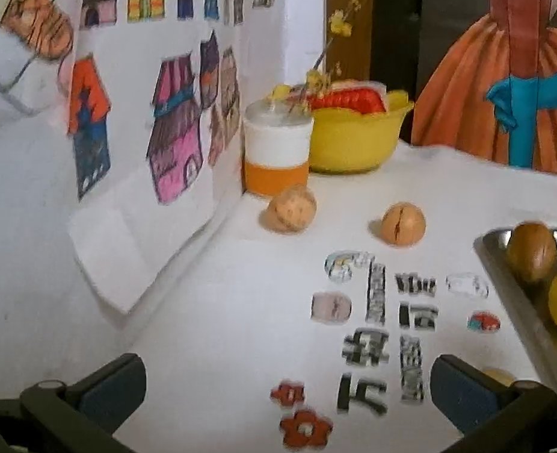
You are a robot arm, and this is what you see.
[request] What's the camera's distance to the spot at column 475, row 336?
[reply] 31.6 cm
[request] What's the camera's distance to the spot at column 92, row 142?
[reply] 24.9 cm
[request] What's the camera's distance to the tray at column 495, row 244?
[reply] 42.4 cm
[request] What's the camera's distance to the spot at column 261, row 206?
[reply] 51.9 cm
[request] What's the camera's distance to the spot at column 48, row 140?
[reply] 21.0 cm
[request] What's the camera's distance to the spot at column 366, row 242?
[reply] 45.2 cm
